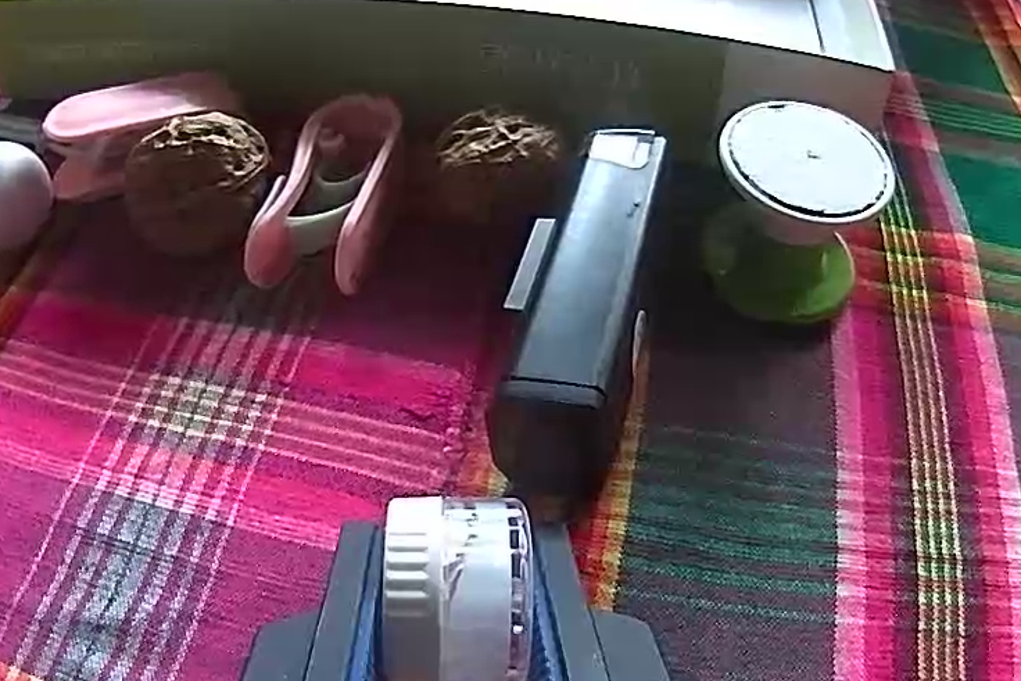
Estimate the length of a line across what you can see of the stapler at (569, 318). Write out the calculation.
Actual size ≈ 1.7 cm
Edge pixels: (526, 306), (635, 337)
Size in pixels = sqrt((635 - 526)^2 + (337 - 306)^2) = 113 px
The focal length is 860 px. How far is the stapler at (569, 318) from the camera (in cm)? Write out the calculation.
Depth = focal length * actual size / size in pixels = 860 * 1.7 / 113 = 12.9 cm
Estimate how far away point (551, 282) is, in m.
0.14
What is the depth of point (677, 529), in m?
0.13
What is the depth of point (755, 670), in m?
0.12
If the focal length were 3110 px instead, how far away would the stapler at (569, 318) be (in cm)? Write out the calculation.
Depth = focal length * actual size / size in pixels = 3110 * 1.7 / 113 = 46.8 cm
